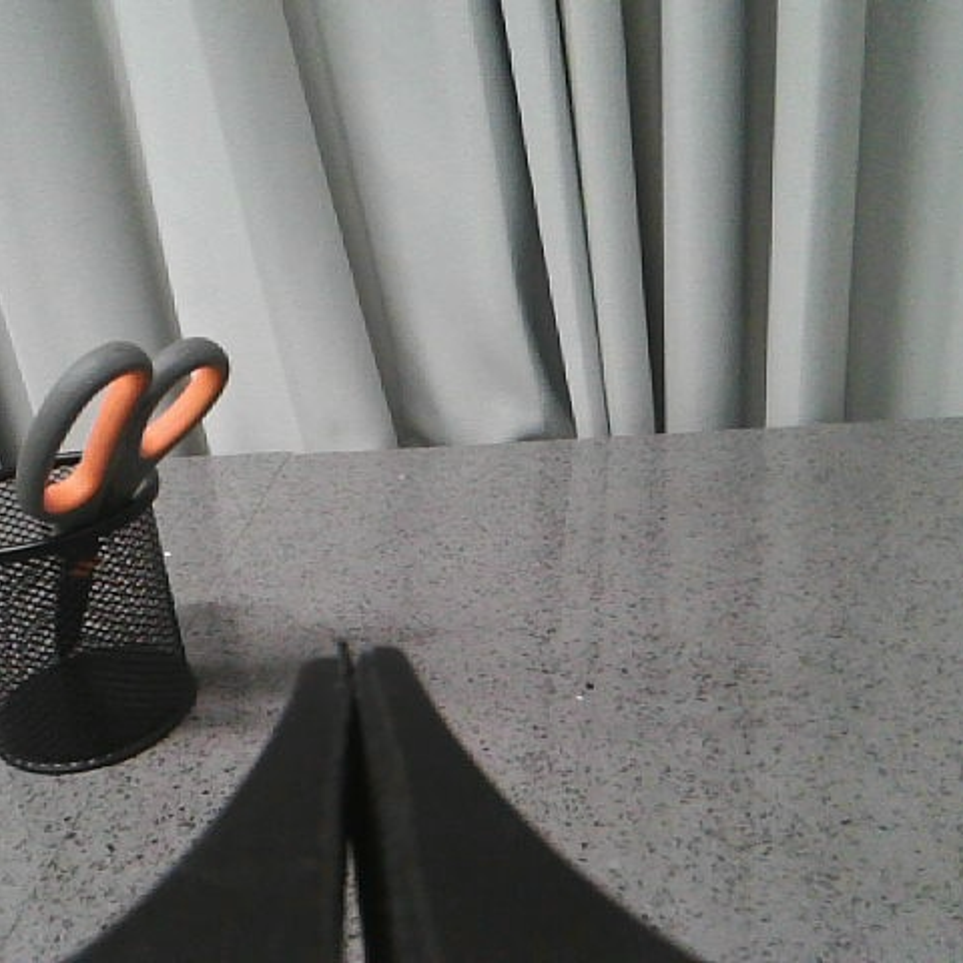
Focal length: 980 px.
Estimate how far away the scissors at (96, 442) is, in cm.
31.6
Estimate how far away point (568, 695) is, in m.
0.373
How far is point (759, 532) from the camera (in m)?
0.468
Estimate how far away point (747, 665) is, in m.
0.376
